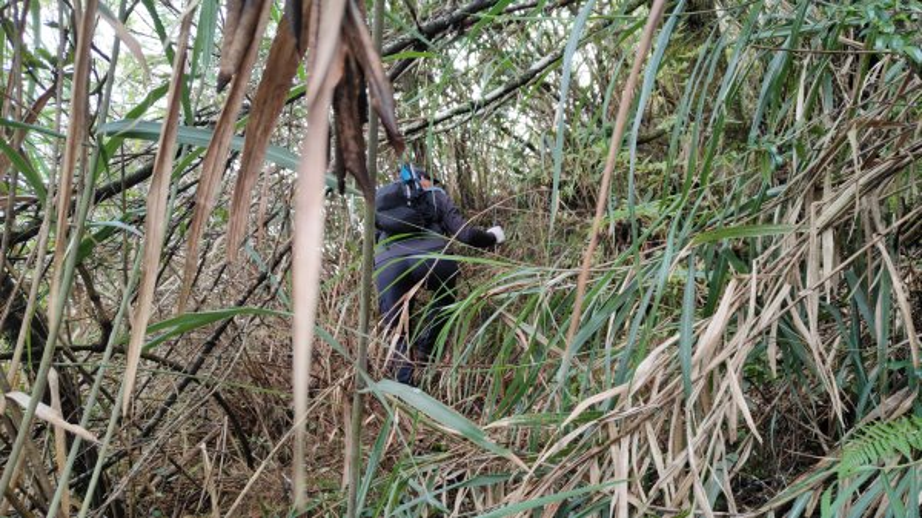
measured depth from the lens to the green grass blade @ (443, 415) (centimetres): 362.9
